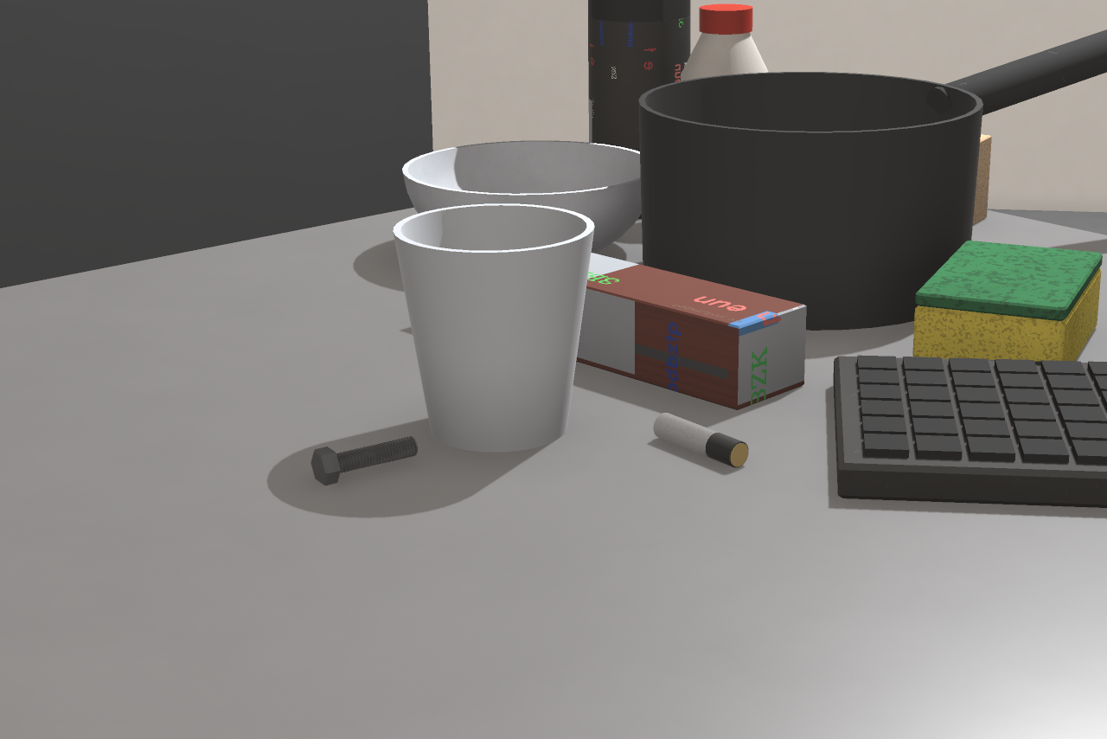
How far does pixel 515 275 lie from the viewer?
693mm

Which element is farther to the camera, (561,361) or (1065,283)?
(1065,283)

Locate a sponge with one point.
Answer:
(1008, 304)

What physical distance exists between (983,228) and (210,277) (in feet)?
1.427

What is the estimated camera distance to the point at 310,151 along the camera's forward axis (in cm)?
146.5

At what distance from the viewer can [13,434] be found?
0.752 meters

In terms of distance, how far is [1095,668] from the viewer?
1.799 ft

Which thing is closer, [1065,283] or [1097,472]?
[1097,472]

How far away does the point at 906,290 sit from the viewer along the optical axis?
34.47 inches

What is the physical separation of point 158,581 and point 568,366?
19.2 cm

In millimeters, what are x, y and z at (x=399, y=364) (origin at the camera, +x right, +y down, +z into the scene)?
(-69, -2, 832)

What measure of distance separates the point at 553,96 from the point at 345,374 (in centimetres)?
386.8

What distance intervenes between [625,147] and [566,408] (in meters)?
0.366

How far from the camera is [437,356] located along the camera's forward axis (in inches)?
28.20

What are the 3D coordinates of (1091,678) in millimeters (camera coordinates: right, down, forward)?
(158, 91, 542)

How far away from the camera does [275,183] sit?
57.13 inches

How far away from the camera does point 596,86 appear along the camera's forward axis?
107.6cm

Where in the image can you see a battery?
[701,440]

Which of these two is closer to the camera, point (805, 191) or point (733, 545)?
point (733, 545)
